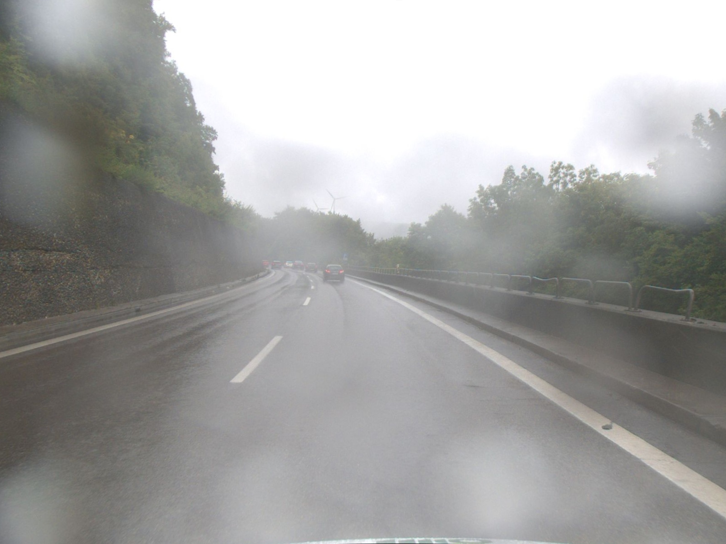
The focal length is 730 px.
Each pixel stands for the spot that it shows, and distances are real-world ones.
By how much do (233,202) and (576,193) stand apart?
2416 cm

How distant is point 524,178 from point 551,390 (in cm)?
5551

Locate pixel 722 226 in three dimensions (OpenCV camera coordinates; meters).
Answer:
(13.93, -1.68, 27.81)

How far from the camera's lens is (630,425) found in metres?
7.17

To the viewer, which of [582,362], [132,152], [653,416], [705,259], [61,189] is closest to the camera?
[653,416]

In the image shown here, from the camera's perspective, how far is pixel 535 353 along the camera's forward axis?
12806 millimetres

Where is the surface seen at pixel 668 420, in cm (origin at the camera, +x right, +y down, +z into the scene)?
(311, 144, 733)

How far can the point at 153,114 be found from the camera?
258 feet

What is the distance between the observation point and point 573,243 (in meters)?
44.9

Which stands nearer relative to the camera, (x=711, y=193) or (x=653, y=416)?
(x=653, y=416)

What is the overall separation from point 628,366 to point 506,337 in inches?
200

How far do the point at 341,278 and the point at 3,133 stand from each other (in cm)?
4588

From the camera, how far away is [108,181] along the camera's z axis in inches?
978

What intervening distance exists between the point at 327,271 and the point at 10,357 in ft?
168

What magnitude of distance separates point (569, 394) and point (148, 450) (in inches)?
203

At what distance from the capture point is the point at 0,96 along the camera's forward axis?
18.0 meters

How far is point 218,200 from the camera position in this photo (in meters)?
53.7

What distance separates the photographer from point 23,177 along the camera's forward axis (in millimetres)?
17721

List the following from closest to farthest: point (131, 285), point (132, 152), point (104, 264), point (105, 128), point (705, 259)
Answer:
point (104, 264) < point (131, 285) < point (705, 259) < point (105, 128) < point (132, 152)

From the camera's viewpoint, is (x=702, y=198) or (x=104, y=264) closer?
(x=104, y=264)

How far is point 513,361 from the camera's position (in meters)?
11.7

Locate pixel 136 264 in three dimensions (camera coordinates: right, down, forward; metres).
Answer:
(-7.80, -0.25, 25.67)

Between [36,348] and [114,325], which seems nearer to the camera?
[36,348]
